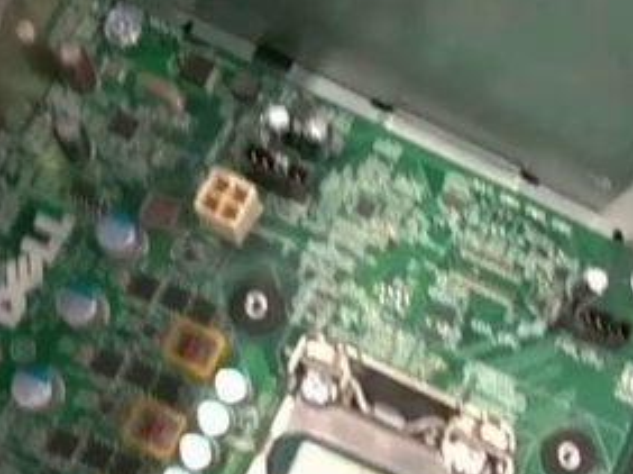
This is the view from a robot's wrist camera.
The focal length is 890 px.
The yellow square components near [153, 432] and the white logo near [25, 270] sit about 4.6 cm from each other.
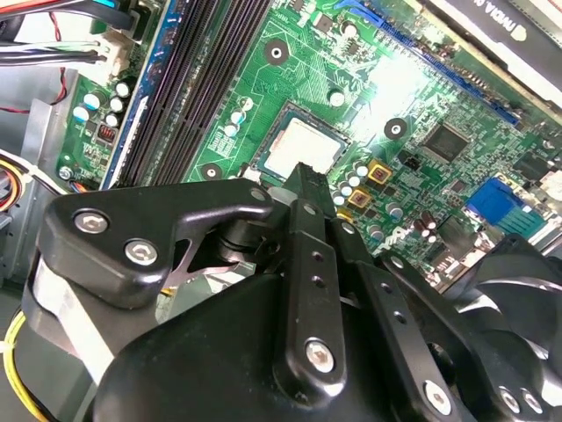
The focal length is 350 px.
Pixel [40, 70] and pixel [200, 190] sit about 15.3 cm from each other.
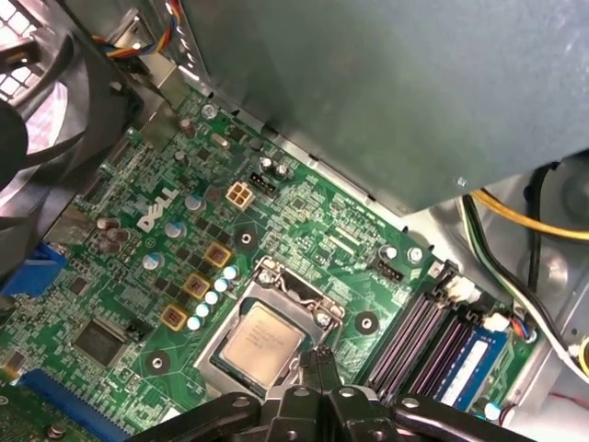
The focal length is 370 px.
The cpu near [262, 343] and pixel [297, 38] sit about 13.5 cm from each other.
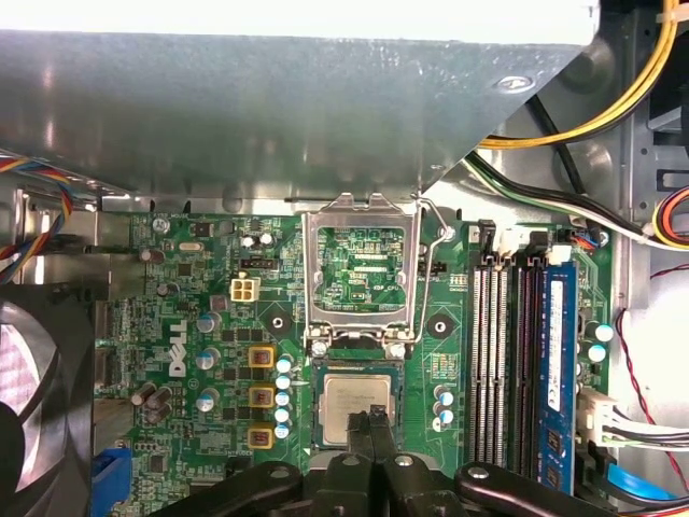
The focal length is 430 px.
Pixel [201, 239] and the blue memory stick near [554, 367] sit about 16.6 cm from each other.
